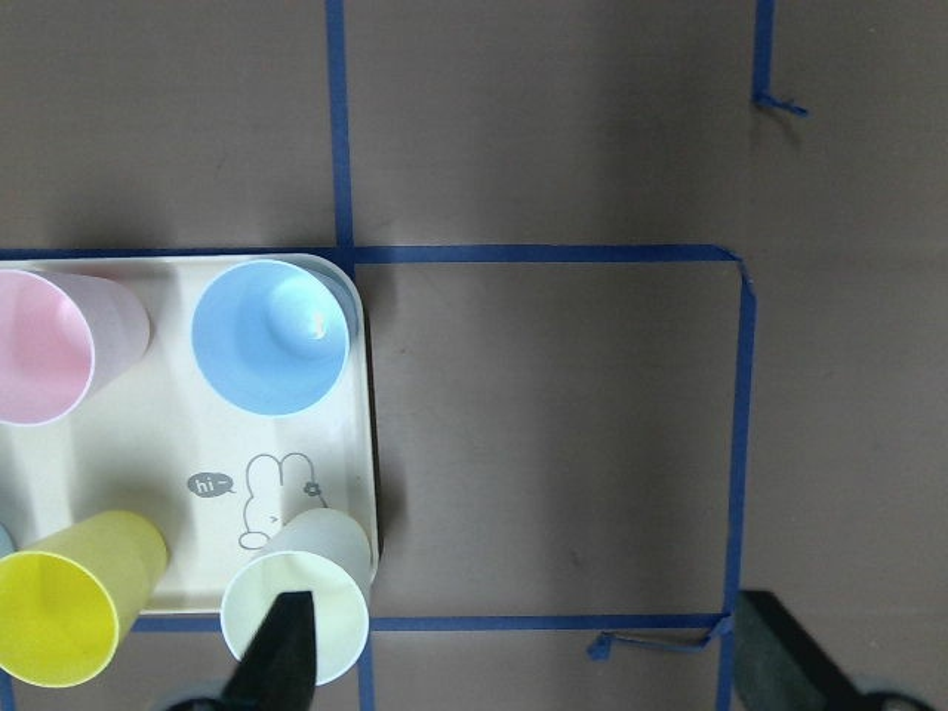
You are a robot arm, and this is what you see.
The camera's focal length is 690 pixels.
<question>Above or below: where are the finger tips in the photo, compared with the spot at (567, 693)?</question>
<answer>above</answer>
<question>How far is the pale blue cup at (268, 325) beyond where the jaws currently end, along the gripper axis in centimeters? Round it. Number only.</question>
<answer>26</answer>
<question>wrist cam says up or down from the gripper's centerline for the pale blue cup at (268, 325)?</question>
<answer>up</answer>
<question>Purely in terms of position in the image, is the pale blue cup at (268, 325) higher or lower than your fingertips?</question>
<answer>higher</answer>
